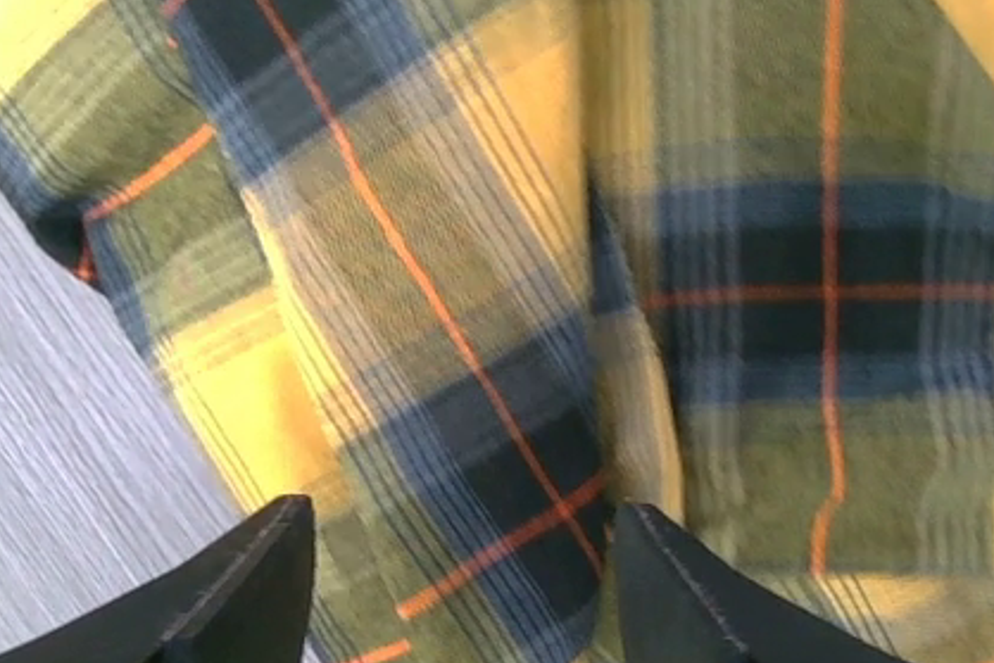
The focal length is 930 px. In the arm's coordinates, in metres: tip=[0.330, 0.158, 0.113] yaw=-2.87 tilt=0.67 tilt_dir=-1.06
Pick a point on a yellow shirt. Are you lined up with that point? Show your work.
Yellow shirt: at (714, 196)
Spot straight below the gripper: (508, 437)
Error right in the image ≈ 0.041 m
Error up in the image ≈ 0.052 m
Image right, in the arm's axes = (cos(yaw), sin(yaw)) = (cos(-2.87), sin(-2.87)) = (-0.963, -0.268)
Image up, in the arm's axes = (-sin(yaw), cos(yaw)) = (0.268, -0.963)
Move = error right * image right + error up * image up = 0.041 * (-0.963, -0.268) + 0.052 * (0.268, -0.963) = (-0.026, -0.061) m
New position = tip + move = (0.330, 0.158) + (-0.026, -0.061) = (0.304, 0.097) m
Length of the move = sqrt((-0.026)^2 + (-0.061)^2) = 0.066 m
Lined up (within 0.02 m)? 0.066 >= 0.02, so no
